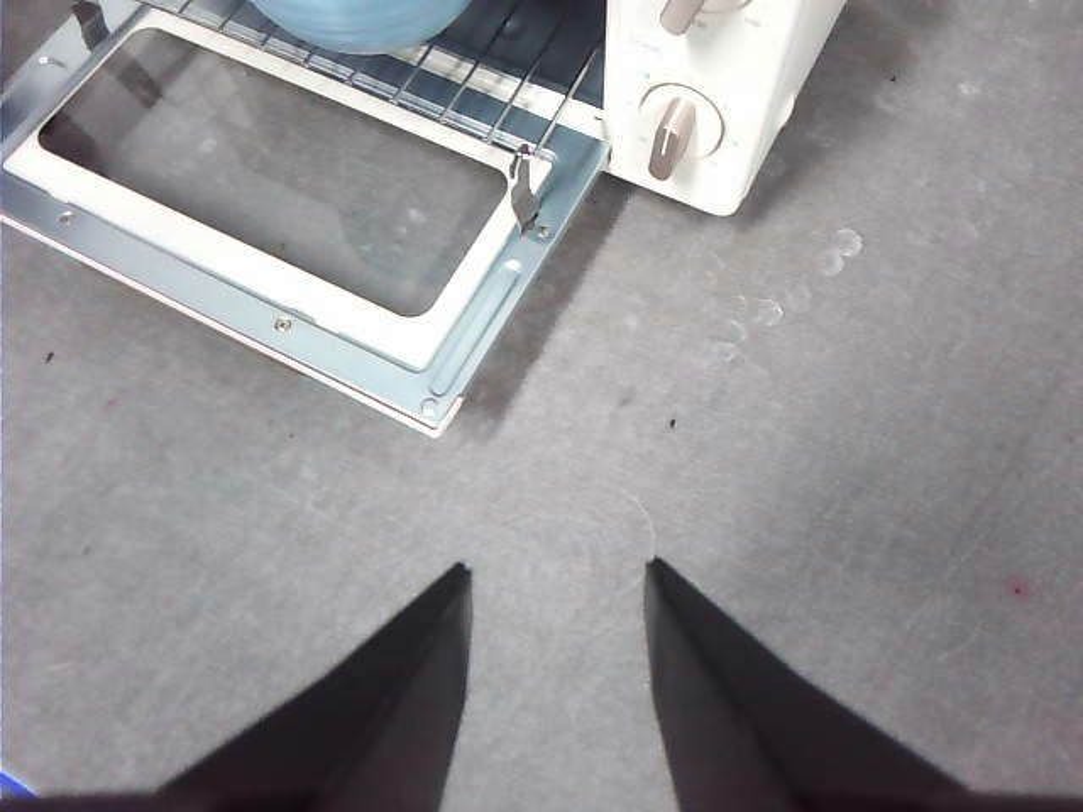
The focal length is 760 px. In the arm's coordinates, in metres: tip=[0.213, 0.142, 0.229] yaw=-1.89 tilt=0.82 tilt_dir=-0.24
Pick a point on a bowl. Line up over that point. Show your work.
Bowl: at (347, 26)
Going straight down, the gripper lands at: (597, 696)
Gap right in the picture ≈ -0.090 m
Gap up in the picture ≈ 0.234 m
Picture right, in the arm's axes = (cos(yaw), sin(yaw)) = (cos(-1.89), sin(-1.89)) = (-0.314, -0.949)
Picture up, in the arm's axes = (-sin(yaw), cos(yaw)) = (0.949, -0.314)
Move = gap right × picture right + gap up × picture up = -0.090 × (-0.314, -0.949) + 0.234 × (0.949, -0.314) = (0.250, 0.012) m
Target = tip + move = (0.213, 0.142) + (0.250, 0.012) = (0.463, 0.154) m
Length of the move = √(0.250² + 0.012²) = 0.250 m
Lined up already (within 0.02 m)? 0.250 ≥ 0.02, so no
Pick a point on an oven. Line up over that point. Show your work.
Oven: at (351, 212)
Going straight down, the gripper lands at: (597, 696)
Gap right in the picture ≈ -0.124 m
Gap up in the picture ≈ 0.235 m
Picture right, in the arm's axes = (cos(yaw), sin(yaw)) = (cos(-1.89), sin(-1.89)) = (-0.314, -0.949)
Picture up, in the arm's axes = (-sin(yaw), cos(yaw)) = (0.949, -0.314)
Move = gap right × picture right + gap up × picture up = -0.124 × (-0.314, -0.949) + 0.235 × (0.949, -0.314) = (0.262, 0.044) m
Target = tip + move = (0.213, 0.142) + (0.262, 0.044) = (0.475, 0.186) m
Length of the move = √(0.262² + 0.044²) = 0.266 m
Lined up already (within 0.02 m)? 0.266 ≥ 0.02, so no
